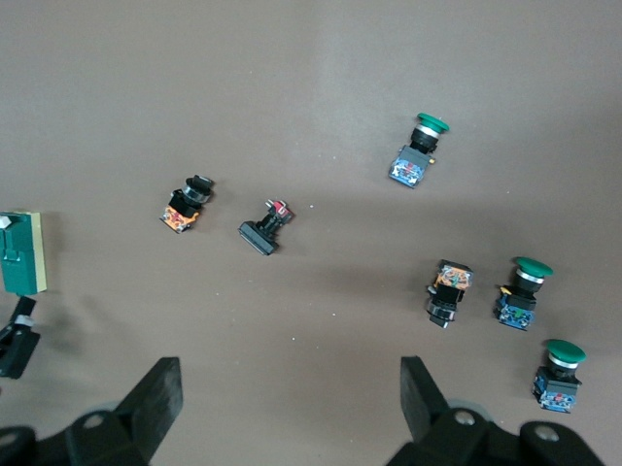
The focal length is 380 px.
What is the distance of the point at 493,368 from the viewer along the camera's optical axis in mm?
470

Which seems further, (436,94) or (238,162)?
(238,162)

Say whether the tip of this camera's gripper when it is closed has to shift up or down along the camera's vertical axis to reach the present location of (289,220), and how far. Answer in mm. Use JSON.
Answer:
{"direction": "up", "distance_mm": 77}

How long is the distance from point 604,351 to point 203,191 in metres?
0.523

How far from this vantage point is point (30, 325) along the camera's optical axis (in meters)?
0.531

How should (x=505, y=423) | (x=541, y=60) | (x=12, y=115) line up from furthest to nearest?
1. (x=12, y=115)
2. (x=505, y=423)
3. (x=541, y=60)

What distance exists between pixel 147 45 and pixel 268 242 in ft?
0.965

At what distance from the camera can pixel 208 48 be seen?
0.459m

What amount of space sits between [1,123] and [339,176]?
489mm

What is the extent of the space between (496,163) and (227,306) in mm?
385

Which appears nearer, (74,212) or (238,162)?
(238,162)

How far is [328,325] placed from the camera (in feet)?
1.640

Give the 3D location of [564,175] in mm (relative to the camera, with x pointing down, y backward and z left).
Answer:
(-66, -415, -279)

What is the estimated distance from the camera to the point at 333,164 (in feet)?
1.506

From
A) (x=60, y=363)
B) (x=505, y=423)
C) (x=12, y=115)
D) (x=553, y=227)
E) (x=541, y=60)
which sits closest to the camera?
(x=541, y=60)

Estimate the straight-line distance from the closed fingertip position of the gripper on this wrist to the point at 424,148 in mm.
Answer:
325

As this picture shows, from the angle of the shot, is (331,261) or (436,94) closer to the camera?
(436,94)

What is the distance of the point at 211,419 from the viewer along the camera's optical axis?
0.565 metres

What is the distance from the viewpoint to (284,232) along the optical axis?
486 millimetres

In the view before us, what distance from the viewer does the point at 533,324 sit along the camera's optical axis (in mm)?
451

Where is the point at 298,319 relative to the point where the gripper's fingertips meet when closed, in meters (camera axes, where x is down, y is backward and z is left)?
(0.055, -0.342, 0.009)

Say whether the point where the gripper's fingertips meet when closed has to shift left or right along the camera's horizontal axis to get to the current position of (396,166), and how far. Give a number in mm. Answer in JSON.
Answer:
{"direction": "right", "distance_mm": 103}

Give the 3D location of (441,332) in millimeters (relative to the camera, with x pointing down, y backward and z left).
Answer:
(124, -474, -162)

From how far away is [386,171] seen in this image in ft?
1.474

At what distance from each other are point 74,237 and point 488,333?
23.04 inches

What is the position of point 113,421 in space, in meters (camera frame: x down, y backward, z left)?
(0.053, -0.104, 0.056)

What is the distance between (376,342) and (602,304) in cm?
26.7
